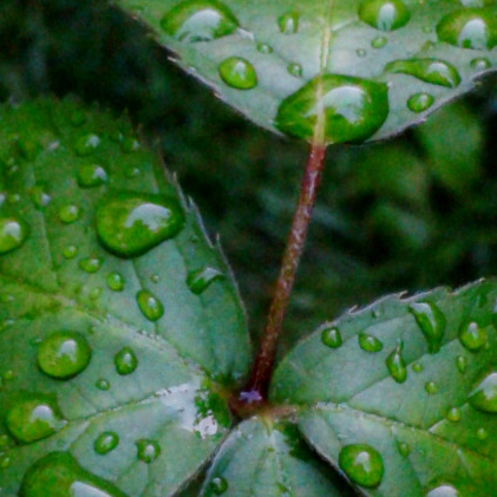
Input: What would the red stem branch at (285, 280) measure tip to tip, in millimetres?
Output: 20 millimetres
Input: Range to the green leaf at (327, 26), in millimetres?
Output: 93 millimetres
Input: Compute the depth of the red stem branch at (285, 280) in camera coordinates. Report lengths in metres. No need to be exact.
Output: 0.09 metres
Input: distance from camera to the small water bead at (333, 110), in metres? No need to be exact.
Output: 0.09 metres
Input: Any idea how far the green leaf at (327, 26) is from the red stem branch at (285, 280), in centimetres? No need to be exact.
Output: 2 centimetres
